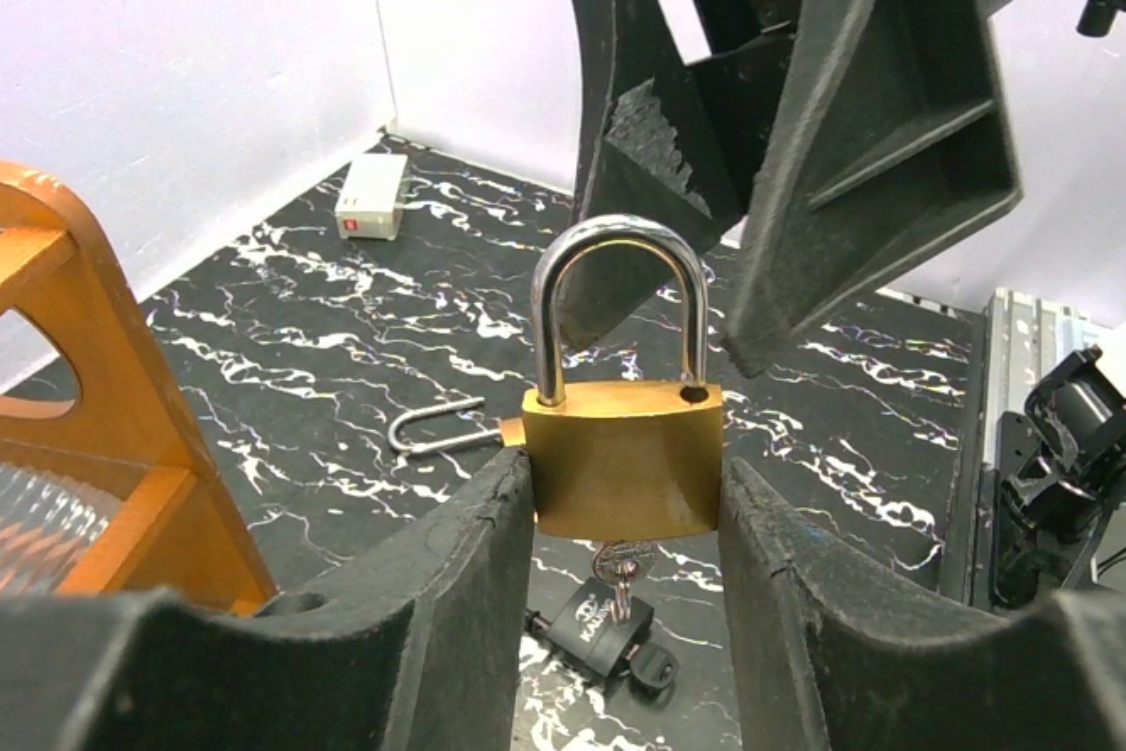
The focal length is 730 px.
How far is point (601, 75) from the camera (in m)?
0.198
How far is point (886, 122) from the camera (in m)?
0.158
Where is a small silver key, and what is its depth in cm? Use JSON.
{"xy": [623, 562], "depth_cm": 16.1}
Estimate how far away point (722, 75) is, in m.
0.206
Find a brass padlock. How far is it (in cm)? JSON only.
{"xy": [623, 435], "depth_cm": 13.0}
